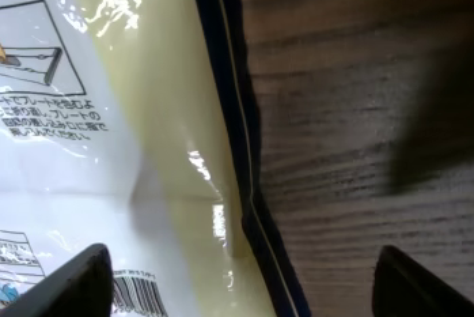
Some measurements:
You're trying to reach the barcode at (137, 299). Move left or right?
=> left
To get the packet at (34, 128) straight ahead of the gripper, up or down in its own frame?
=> up
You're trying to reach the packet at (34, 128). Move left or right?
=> left
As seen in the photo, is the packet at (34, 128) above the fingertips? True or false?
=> true
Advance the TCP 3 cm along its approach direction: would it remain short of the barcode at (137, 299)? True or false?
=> false
